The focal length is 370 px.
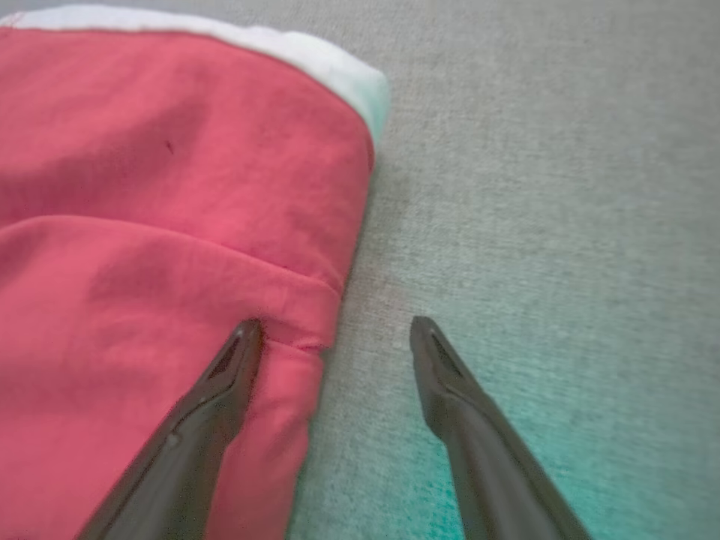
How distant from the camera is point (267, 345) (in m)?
0.097

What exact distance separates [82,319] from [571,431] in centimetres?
12.8

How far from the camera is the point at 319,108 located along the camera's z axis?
106mm

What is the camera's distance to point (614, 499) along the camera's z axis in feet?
0.295

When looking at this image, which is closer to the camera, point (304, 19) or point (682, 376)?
point (682, 376)

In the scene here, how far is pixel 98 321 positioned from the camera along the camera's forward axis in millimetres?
86

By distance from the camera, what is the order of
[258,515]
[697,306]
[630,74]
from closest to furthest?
[258,515] → [697,306] → [630,74]

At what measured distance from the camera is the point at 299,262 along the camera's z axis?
0.101 m

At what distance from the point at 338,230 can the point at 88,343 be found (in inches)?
2.82

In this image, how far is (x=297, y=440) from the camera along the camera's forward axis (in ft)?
0.300

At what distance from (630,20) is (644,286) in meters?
0.128

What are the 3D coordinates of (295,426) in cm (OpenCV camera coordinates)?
(-1.6, 4.0, 9.1)

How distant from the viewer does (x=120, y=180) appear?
98mm

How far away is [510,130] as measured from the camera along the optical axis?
14.1 cm

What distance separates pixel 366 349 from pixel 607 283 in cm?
7.3

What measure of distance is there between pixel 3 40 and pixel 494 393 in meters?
0.193

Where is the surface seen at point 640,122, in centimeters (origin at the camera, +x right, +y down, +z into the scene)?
(9.8, -5.1, 13.8)

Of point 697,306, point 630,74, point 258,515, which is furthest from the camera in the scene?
point 630,74

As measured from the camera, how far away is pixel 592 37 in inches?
6.40

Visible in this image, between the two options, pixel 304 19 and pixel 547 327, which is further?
pixel 304 19

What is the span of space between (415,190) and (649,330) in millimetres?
80

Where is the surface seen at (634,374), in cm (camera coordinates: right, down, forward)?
(7.3, 2.8, 10.1)

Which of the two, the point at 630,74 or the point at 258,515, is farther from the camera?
the point at 630,74
